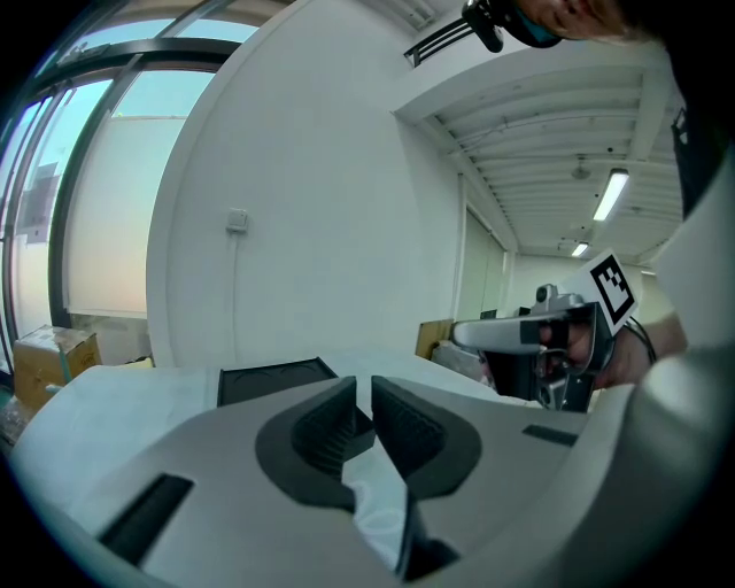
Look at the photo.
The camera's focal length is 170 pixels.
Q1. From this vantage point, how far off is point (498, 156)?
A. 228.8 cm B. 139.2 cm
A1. B. 139.2 cm

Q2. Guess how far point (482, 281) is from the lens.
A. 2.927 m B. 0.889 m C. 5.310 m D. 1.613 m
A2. A. 2.927 m

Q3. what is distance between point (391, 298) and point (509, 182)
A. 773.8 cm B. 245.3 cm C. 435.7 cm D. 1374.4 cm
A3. B. 245.3 cm

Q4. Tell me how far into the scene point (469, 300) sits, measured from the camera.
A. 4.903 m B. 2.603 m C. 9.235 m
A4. B. 2.603 m

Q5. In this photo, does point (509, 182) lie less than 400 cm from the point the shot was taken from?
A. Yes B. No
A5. A. Yes

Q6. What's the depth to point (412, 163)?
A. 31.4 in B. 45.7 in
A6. B. 45.7 in

